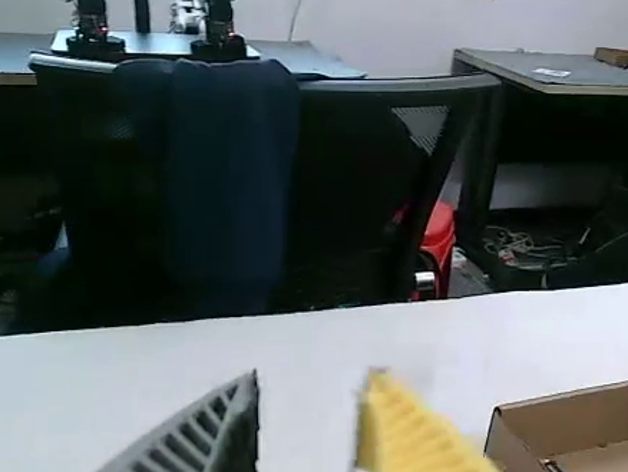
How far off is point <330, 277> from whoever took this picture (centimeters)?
84.6 centimeters.
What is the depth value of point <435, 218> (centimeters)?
157.7 centimeters.
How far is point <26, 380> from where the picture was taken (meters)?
0.469 meters.
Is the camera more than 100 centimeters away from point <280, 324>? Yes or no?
No.
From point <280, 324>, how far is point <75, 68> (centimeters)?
29.9 centimeters.
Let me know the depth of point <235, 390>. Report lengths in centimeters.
11.6 centimeters.
